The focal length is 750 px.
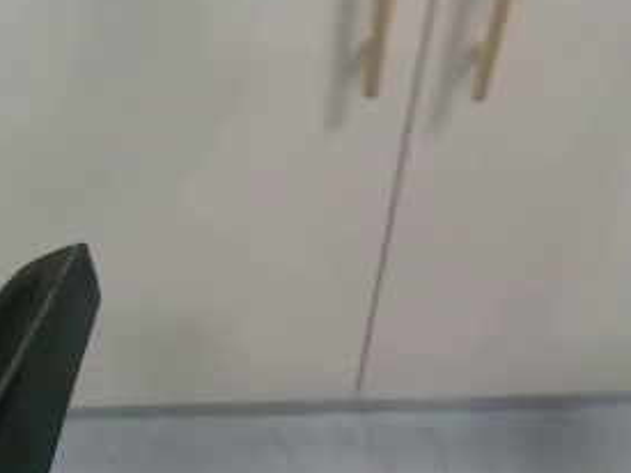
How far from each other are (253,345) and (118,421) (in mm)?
265

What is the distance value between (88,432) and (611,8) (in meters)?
0.736

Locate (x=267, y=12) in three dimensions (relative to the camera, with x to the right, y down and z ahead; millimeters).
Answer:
(-32, -145, 507)

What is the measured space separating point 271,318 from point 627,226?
0.341 metres

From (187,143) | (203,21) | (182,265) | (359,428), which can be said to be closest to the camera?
(203,21)

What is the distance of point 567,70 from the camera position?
55.4cm

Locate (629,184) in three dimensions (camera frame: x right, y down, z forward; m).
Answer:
(0.266, -0.043, 0.642)

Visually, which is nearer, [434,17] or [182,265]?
[434,17]

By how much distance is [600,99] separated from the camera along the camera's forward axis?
1.886 feet

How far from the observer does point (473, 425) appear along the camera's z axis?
0.962 metres

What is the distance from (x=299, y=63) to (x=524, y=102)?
17.2 cm

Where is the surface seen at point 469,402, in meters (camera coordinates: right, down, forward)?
(0.200, 0.218, 0.970)

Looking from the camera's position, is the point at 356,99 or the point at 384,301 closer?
the point at 356,99

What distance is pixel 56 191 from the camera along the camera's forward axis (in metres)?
0.605

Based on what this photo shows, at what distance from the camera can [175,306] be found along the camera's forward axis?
0.715 metres

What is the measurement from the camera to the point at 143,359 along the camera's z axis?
77.2 cm

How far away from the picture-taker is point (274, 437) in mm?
926

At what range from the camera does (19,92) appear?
21.24 inches

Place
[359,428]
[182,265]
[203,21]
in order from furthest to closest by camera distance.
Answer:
[359,428], [182,265], [203,21]

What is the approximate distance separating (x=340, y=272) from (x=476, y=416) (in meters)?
0.388

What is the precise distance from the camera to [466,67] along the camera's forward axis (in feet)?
1.796

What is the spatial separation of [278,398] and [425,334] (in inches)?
7.40

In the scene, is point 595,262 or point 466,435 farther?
point 466,435
